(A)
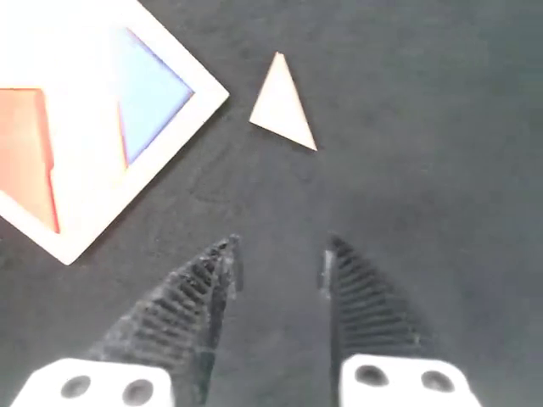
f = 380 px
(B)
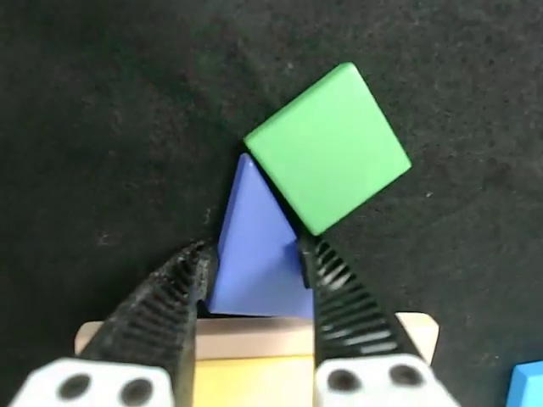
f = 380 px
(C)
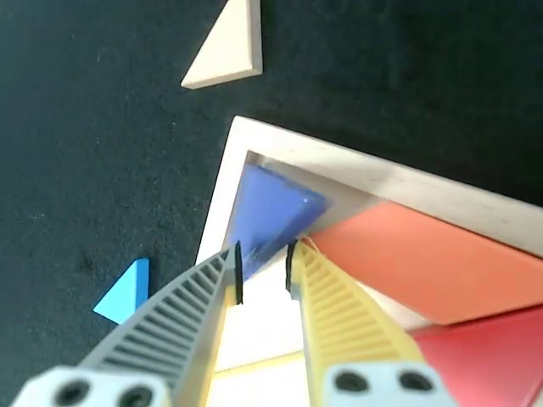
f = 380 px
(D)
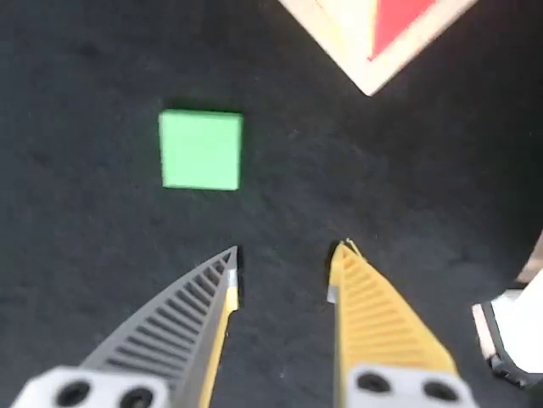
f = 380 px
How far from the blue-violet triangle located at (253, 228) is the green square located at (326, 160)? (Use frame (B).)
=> 31 mm or so.
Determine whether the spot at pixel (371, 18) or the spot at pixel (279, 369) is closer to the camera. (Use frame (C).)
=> Going with the spot at pixel (371, 18).
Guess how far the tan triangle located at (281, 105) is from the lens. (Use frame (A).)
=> 199 mm from the camera.
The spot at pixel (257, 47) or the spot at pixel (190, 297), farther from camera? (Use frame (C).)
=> The spot at pixel (257, 47) is deeper.
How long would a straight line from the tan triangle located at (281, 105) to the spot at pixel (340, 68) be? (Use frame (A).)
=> Straight line: 37 mm.
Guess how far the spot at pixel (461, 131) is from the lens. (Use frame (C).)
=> Roughly 108 mm from the viewpoint.
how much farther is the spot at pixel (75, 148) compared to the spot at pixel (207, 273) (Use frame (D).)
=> Looks like 68 mm.
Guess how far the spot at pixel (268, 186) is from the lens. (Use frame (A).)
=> Depth: 212 mm.
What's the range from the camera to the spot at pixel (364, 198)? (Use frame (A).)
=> That's 222 mm.
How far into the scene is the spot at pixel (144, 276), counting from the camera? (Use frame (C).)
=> Roughly 183 mm from the viewpoint.
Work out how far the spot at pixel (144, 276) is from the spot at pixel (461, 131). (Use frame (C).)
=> 145 mm or so.
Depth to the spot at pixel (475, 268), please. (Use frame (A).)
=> The spot at pixel (475, 268) sits about 244 mm away.
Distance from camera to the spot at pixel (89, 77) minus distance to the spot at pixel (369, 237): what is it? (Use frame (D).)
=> Looks like -37 mm.
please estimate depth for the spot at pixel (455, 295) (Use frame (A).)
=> Around 247 mm.
